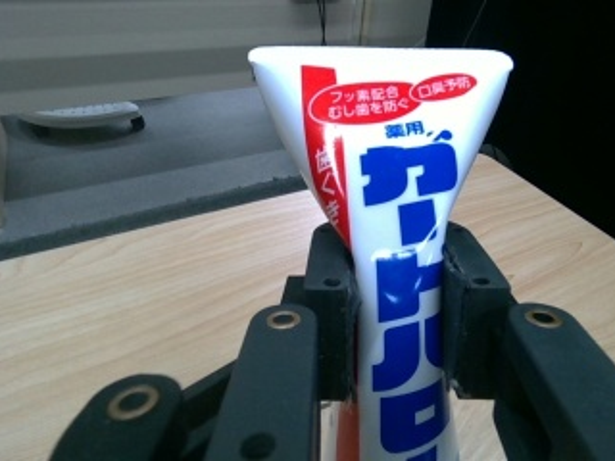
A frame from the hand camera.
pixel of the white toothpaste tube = x=398, y=231
